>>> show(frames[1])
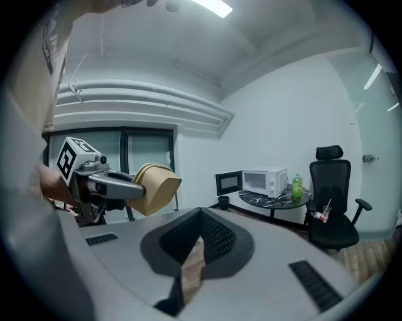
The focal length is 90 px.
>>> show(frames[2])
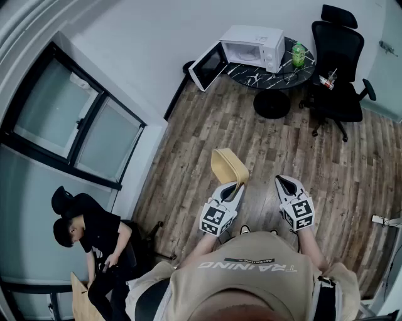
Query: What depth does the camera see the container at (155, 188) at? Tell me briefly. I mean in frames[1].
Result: Close to 0.16m.
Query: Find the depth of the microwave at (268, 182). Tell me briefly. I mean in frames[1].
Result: Close to 0.74m.
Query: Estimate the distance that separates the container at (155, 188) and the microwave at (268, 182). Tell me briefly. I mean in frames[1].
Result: About 0.91m, straight-line.
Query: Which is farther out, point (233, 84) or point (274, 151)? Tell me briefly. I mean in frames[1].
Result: Point (233, 84) is more distant.
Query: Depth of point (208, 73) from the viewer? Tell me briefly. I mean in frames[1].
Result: Estimated at 1.91m.
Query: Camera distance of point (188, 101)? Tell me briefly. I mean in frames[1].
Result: About 1.46m from the camera.
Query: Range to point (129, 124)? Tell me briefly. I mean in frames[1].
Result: Somewhere near 1.27m.
